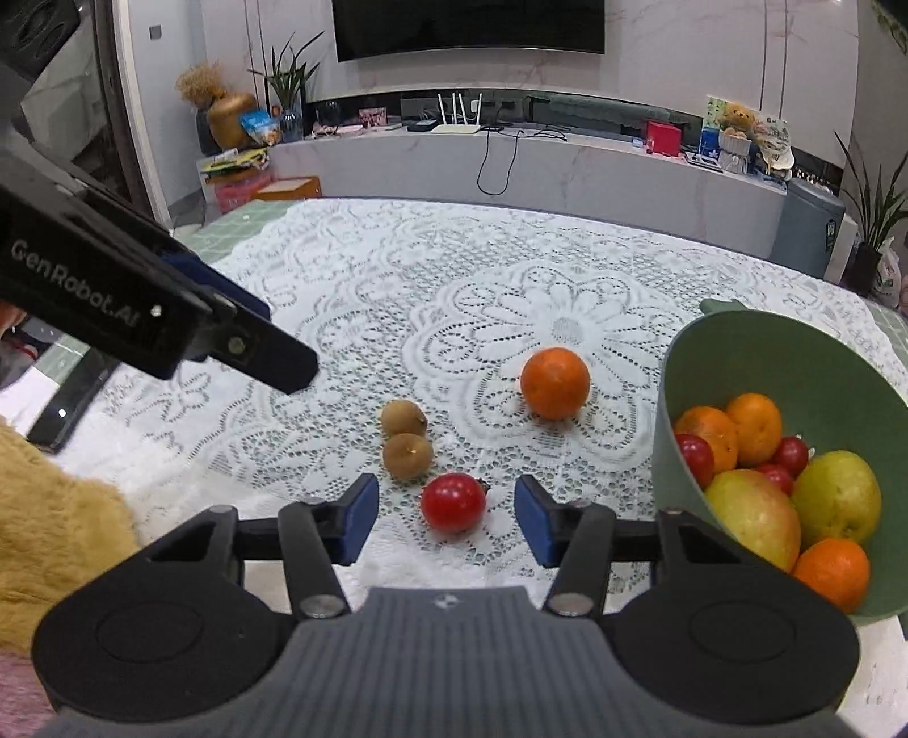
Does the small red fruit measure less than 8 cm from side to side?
Yes.
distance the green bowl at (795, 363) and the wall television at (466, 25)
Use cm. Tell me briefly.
Around 183.4 cm.
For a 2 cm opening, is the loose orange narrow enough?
No.
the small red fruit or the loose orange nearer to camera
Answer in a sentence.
The small red fruit is nearer the lens.
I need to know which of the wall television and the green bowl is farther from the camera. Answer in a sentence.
That would be the wall television.
